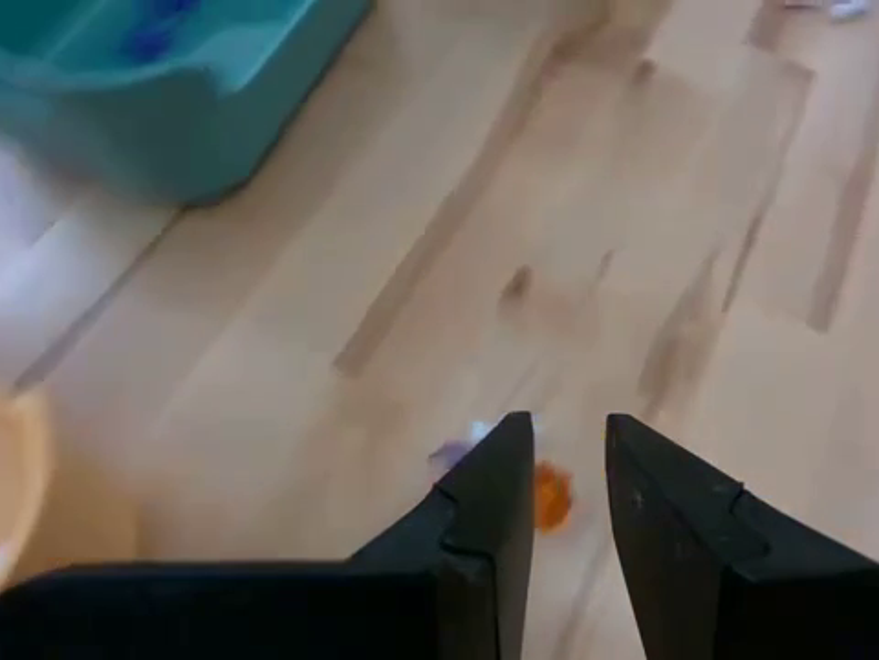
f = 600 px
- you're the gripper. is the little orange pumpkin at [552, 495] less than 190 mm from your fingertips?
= Yep.
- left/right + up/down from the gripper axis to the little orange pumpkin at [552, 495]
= Right by 2 mm, down by 72 mm.
